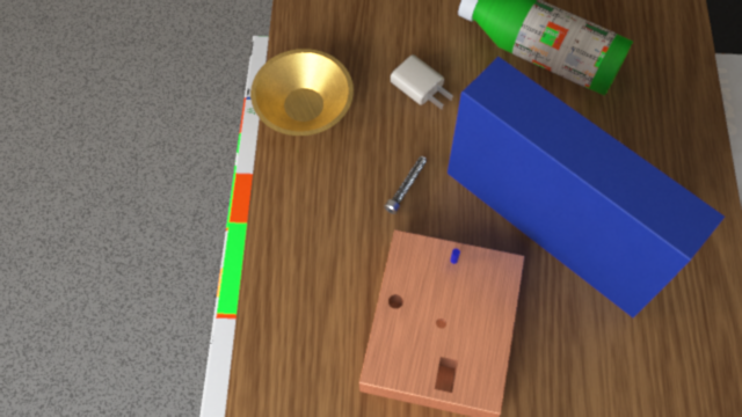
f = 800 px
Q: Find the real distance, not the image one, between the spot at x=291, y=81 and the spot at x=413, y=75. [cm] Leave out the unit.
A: 10.8
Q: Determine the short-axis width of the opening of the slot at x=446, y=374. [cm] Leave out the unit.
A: 1.3
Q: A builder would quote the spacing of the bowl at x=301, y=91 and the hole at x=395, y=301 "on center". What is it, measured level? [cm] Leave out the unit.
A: 20.6
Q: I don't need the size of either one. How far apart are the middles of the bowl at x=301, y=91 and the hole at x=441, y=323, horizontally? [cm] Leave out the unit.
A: 23.6
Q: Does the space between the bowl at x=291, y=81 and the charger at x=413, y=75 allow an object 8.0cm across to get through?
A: No
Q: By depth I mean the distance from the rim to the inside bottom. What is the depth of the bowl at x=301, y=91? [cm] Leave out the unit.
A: 2.1
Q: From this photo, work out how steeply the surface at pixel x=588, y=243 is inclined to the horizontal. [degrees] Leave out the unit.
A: 90
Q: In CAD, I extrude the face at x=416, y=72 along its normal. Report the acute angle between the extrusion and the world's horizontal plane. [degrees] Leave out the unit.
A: 90
